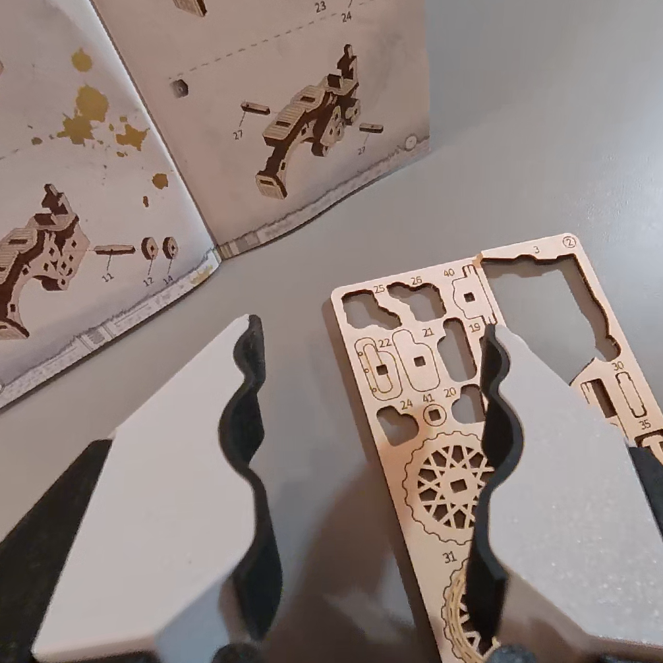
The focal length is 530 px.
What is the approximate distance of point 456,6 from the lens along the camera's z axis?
24.0 cm

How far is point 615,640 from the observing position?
0.184 feet

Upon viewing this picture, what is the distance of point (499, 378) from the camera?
0.117 m

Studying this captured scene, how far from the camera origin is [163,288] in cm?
17.6

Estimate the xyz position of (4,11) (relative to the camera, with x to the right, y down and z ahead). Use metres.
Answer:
(-0.067, -0.066, 0.126)

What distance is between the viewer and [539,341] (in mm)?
172

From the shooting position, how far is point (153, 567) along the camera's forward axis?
71 millimetres

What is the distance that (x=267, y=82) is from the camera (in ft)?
0.526

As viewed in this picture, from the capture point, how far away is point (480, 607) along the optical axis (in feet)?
0.238

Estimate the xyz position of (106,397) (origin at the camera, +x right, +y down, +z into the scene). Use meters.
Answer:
(-0.067, 0.022, 0.169)

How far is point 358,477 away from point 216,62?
12.1cm

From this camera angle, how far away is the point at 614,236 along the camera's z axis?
18.8cm

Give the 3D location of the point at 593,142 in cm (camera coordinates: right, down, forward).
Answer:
(10.4, -7.3, 20.7)
